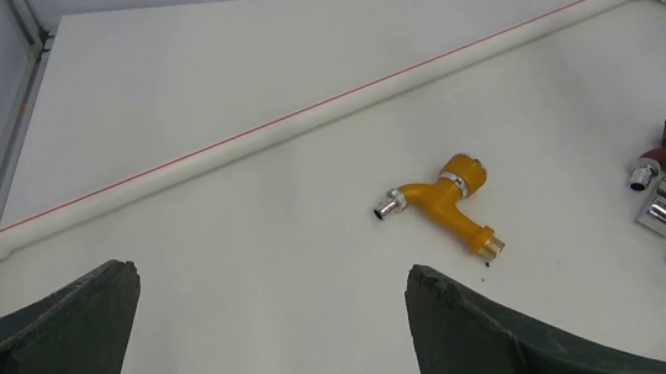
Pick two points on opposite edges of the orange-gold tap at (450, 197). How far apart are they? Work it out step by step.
Real span ≈ 7.2 cm
Endpoints: (440, 225), (466, 154)
Span in the image = sqrt((466 - 440)^2 + (225 - 154)^2) = 76 px
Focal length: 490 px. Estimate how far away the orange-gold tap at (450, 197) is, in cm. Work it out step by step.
Distance = focal length * real span / span in the image = 490 * 7.2 / 76 = 46.4 cm
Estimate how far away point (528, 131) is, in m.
0.510
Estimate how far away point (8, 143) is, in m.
0.585
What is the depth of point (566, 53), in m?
0.575
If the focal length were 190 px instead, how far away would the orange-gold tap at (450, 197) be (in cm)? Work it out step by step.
Distance = focal length * real span / span in the image = 190 * 7.2 / 76 = 18.0 cm
